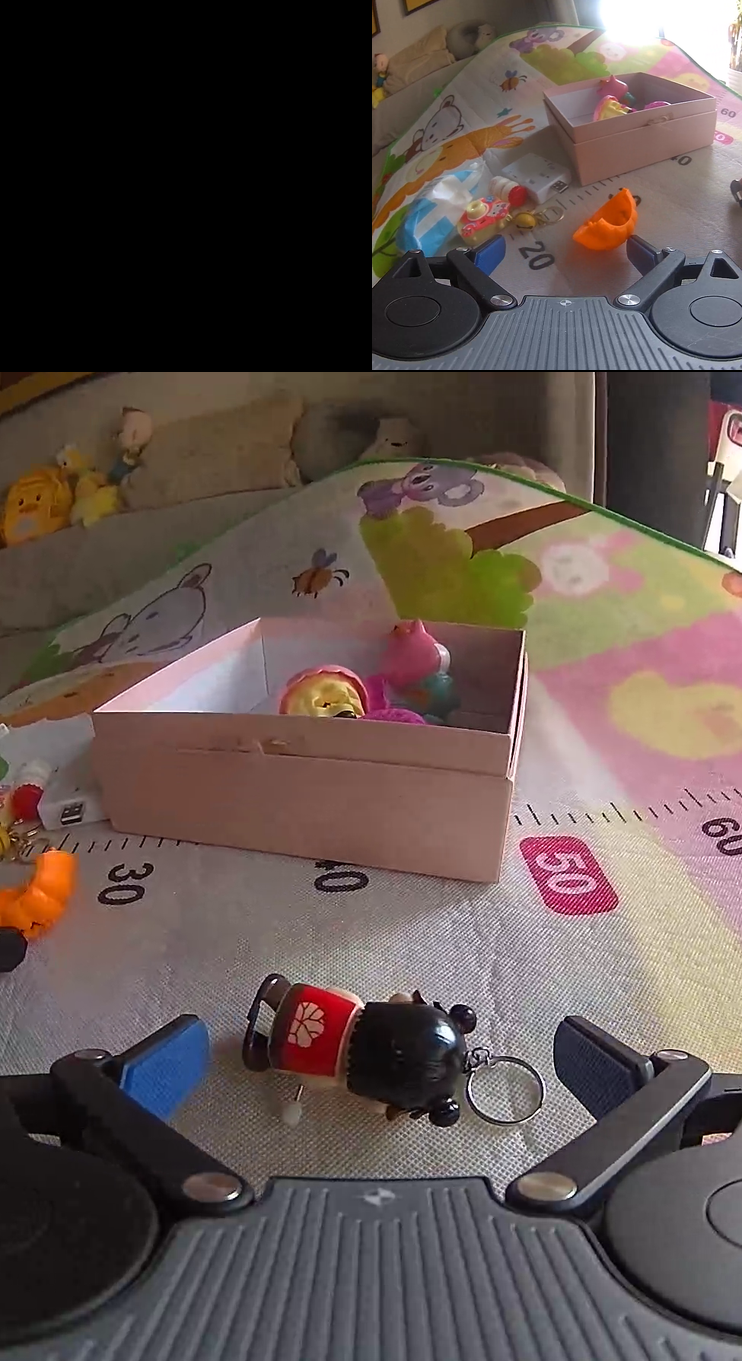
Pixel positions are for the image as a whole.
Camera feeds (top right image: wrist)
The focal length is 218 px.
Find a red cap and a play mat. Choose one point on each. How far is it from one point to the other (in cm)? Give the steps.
Red cap: at (517, 196), depth: about 21.6 cm
Play mat: at (665, 196), depth: about 19.8 cm
Offset in the image plane: about 14.7 cm
Depth offset = 21.6 - 19.8 = 1.8 cm
Distance = sqrt(offset in the image plane^2 + depth offset^2) = sqrt(14.7^2 + 1.8^2) = 14.8 cm
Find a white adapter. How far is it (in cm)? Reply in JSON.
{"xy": [537, 178], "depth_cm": 23.0}
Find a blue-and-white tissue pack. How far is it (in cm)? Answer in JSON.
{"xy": [430, 208], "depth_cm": 17.2}
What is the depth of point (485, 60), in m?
0.591
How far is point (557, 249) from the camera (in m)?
0.177
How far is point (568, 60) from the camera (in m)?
0.518
